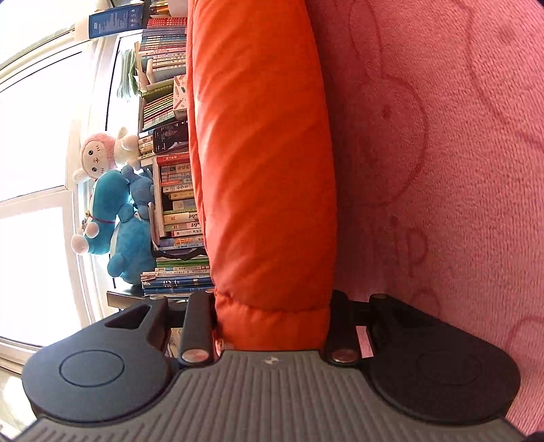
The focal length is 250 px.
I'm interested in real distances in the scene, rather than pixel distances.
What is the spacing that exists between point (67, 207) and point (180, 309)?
33.49 inches

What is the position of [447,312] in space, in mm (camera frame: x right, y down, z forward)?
(58, 30, 65)

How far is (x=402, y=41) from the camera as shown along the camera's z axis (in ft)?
0.216

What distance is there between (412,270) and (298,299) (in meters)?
0.046

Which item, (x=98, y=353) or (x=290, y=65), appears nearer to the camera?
(x=98, y=353)

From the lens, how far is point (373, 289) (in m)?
0.113

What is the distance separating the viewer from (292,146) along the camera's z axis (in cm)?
7.3

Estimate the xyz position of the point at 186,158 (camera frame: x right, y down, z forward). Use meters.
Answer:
(-0.203, -0.147, 0.573)

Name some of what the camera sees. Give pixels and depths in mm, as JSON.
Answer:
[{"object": "orange padded garment", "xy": [262, 170], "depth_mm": 73}, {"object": "pink fleece blanket", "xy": [442, 153], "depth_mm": 63}]

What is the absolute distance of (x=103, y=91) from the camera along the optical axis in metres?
0.697

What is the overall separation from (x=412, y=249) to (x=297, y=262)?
1.80 inches

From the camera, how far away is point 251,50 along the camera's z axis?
7.1cm

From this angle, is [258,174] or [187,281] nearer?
[258,174]

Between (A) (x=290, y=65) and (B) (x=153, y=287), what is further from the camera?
(B) (x=153, y=287)

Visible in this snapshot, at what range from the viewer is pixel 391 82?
0.260 feet

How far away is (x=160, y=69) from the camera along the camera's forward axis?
58.0cm

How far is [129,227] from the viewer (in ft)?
1.836

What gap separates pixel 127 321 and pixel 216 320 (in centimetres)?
3.4
